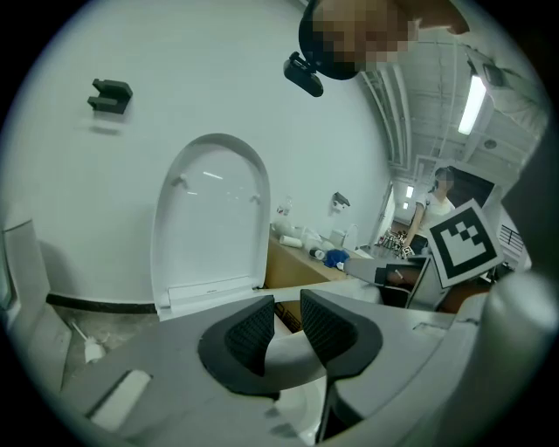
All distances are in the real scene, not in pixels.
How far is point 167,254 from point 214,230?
159 mm

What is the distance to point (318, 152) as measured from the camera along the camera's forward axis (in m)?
0.931

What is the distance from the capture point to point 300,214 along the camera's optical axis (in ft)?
3.376

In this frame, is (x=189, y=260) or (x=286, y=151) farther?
(x=286, y=151)

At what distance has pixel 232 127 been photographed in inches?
20.68

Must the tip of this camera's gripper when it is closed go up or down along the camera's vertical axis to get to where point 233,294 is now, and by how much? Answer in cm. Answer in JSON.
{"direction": "down", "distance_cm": 20.7}

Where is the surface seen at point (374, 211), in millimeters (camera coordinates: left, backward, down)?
(-2092, -2646, -275)

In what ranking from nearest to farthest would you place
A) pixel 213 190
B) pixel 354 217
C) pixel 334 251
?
1. pixel 213 190
2. pixel 334 251
3. pixel 354 217

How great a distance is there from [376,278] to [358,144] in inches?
68.44

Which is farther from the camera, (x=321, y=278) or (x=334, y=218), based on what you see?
(x=334, y=218)

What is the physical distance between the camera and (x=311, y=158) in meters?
0.906

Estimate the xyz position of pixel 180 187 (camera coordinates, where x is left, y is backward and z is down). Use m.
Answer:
(0.276, -0.299, -0.099)

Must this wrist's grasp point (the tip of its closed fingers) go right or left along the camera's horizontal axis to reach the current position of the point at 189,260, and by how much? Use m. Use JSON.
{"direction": "left", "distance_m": 0.291}

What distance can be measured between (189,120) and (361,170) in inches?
73.18

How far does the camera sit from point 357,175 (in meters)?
1.500

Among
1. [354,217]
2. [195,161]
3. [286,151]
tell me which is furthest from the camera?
[354,217]

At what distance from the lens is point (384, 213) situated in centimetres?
323.6

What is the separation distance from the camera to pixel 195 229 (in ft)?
1.147

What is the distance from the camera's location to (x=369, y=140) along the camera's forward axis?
4.803 feet

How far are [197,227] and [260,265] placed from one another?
0.279 m

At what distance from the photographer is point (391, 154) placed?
220.3cm

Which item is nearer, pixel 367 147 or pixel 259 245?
pixel 259 245

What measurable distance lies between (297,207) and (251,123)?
24.75 inches

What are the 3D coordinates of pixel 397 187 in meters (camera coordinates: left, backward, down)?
(-3.614, -3.275, -1.147)

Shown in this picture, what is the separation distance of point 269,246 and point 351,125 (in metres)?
1.482

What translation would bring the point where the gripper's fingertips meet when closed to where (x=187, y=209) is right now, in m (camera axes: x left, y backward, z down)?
(0.276, -0.215, -0.093)

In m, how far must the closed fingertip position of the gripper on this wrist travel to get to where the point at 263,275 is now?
0.439
